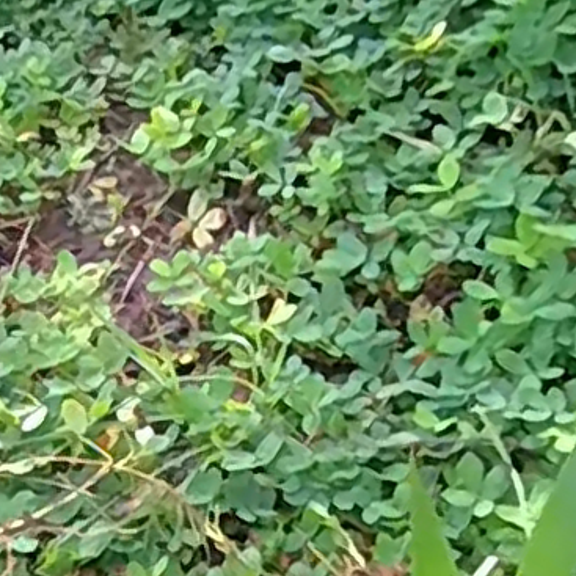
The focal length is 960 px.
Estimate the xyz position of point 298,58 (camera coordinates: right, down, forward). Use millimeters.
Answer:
(7, -205, 885)

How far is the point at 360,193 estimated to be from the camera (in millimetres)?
771

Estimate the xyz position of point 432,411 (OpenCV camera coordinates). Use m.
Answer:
(0.092, 0.081, 0.645)

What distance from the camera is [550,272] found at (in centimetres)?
67.6

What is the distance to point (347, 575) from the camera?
0.550 metres

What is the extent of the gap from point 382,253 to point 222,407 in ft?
0.607

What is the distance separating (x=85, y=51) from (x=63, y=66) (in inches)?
1.39

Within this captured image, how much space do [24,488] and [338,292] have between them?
28.0cm

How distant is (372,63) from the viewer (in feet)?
2.811

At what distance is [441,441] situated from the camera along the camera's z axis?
2.057 feet

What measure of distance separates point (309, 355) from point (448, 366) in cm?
11.2

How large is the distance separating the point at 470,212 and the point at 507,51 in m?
0.131

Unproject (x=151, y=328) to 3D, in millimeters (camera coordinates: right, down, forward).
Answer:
(-109, 33, 754)

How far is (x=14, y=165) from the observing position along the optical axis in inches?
32.64

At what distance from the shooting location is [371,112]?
0.833 m

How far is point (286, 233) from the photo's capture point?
0.798 meters

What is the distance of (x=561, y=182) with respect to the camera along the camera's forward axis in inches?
28.65
